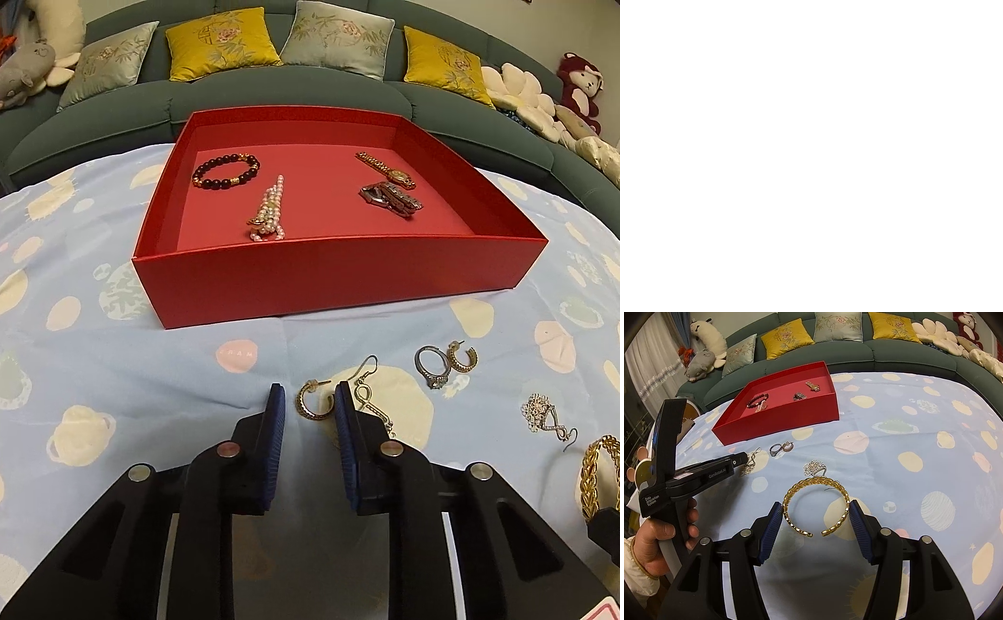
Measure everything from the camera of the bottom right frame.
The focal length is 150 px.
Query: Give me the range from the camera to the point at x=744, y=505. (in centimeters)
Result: 17.6
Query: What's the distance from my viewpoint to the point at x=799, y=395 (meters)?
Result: 0.291
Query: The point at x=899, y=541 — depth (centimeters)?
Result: 6.2
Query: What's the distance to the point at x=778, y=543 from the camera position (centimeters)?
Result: 13.7
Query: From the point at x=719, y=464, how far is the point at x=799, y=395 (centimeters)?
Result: 22.9
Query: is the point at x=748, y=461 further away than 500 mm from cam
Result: No.
